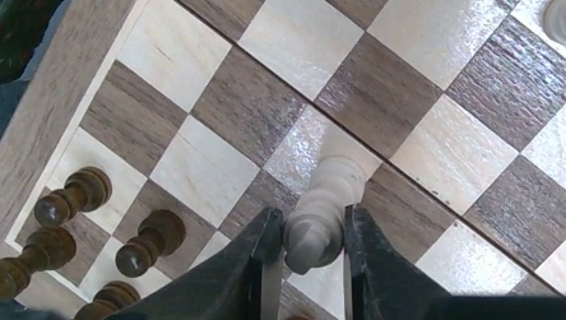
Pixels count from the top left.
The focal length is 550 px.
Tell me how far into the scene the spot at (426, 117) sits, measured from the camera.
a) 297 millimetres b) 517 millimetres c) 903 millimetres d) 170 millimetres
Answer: d
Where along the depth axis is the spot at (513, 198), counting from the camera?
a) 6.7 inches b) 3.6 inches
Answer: a
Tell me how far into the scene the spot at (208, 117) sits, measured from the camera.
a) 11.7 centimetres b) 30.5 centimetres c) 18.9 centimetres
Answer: c
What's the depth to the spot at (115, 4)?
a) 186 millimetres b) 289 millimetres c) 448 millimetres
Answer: a
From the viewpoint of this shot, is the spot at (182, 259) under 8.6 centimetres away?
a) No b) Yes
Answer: a
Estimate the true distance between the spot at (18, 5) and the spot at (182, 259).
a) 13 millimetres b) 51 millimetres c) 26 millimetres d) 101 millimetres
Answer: d
